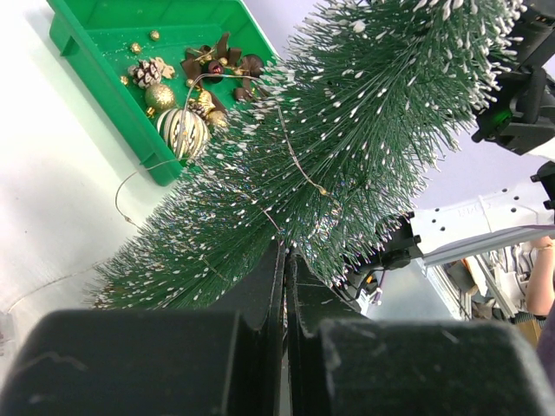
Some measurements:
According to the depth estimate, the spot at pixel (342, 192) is 15.2 cm from the camera.
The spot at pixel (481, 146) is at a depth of 75.7 cm.
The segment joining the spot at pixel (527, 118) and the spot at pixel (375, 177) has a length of 24.2 cm.
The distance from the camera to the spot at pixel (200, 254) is 19.1 cm.
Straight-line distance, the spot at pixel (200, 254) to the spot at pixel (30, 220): 22.1 cm.
